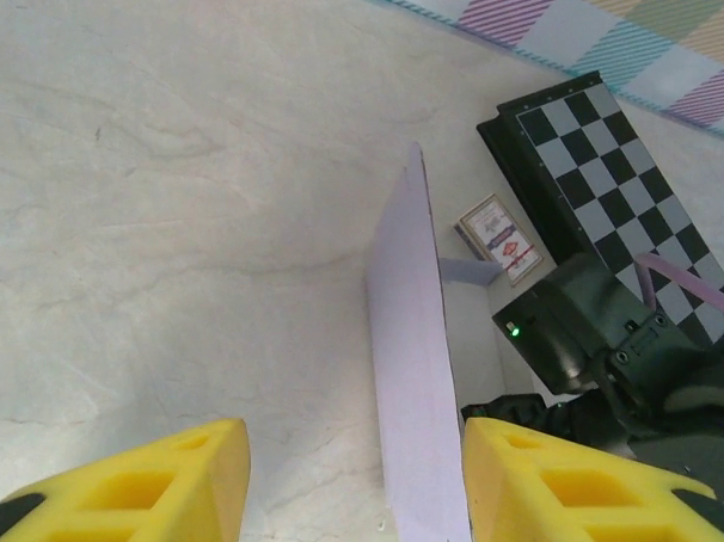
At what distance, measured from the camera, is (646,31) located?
0.575m

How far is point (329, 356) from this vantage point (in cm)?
40.7

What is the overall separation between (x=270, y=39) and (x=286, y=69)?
3.8 cm

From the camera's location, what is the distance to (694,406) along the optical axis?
0.195 meters

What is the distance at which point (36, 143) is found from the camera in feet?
1.224

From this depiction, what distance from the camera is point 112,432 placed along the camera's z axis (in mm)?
336

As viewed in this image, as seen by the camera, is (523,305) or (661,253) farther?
(661,253)

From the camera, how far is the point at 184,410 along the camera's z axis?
35.7 cm

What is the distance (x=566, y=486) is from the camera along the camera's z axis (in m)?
0.073

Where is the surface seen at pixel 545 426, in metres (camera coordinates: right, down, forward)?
(0.113, 0.096, 0.291)

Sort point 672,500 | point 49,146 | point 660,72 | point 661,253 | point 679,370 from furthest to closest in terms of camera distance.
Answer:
point 660,72 > point 661,253 > point 49,146 > point 679,370 > point 672,500

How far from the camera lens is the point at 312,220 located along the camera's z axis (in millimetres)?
437

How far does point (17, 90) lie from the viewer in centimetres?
38.0

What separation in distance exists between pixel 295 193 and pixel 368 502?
0.276m

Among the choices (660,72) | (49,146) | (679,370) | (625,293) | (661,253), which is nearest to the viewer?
(679,370)

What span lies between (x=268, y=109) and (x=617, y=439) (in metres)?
0.394

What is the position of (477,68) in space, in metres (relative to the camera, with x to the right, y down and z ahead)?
(0.140, -0.247, 0.569)

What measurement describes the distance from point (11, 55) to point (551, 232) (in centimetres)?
53.8

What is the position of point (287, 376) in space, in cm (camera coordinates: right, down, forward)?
(-6.2, 8.8, 39.0)

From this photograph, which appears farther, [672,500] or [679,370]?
[679,370]

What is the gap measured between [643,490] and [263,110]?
1.480 feet

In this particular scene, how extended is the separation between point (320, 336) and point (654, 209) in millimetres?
415

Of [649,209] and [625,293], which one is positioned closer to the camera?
[625,293]
